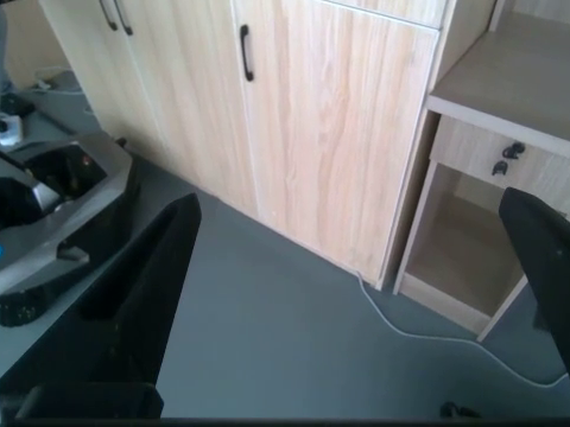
Depth of the surface at <499, 266> from the viewer? Round it. Around 100 cm
the depth at the surface at <336, 313>? Round it. Around 105 cm
What depth does the camera see the surface at <221, 167> at? Round it. Around 113 cm
So how far away from us is the surface at <441, 260> in this picture? Round it. Around 102 cm
Checking: how far is the surface at <29, 332> from my camera right now? Round it. Around 103 cm
